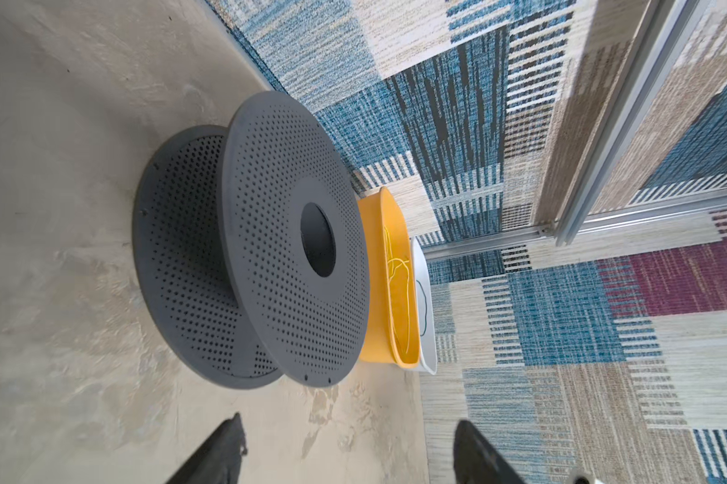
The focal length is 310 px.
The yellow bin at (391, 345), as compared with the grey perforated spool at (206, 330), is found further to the right in the image.
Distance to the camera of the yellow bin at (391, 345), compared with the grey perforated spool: farther.
